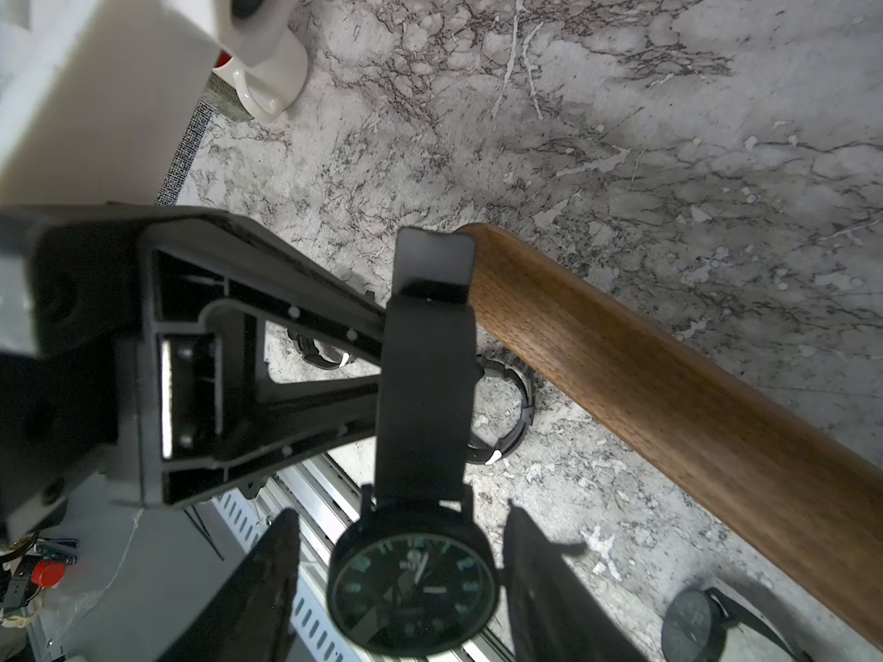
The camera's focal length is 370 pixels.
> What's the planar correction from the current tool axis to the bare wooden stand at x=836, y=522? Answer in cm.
right 16.1 centimetres, then down 3.7 centimetres
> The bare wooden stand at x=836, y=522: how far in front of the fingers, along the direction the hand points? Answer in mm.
31 millimetres
